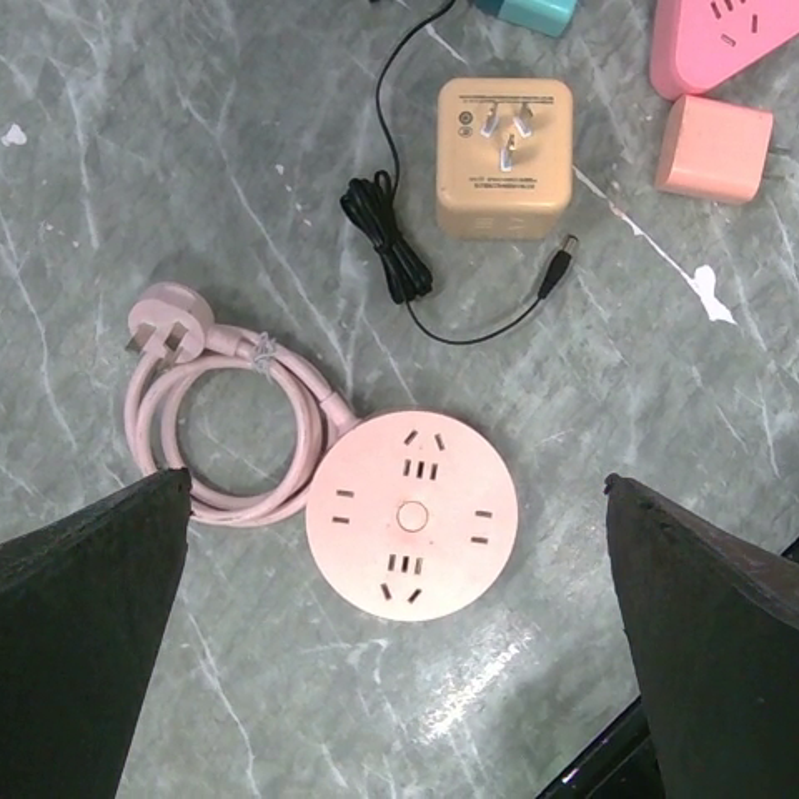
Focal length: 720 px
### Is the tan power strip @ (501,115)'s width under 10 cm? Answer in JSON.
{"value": true}

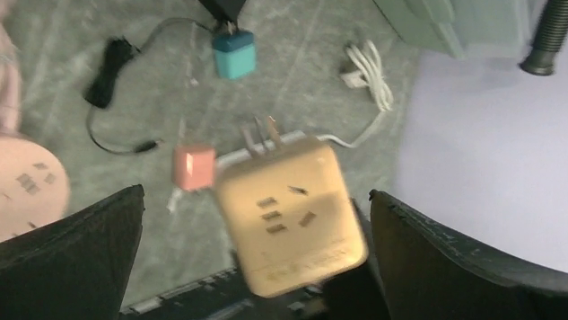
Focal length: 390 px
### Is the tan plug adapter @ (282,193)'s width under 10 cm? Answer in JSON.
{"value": true}

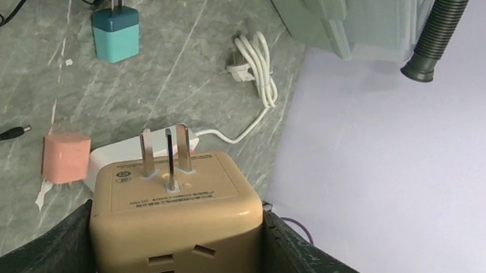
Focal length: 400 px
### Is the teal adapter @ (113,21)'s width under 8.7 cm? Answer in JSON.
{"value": true}

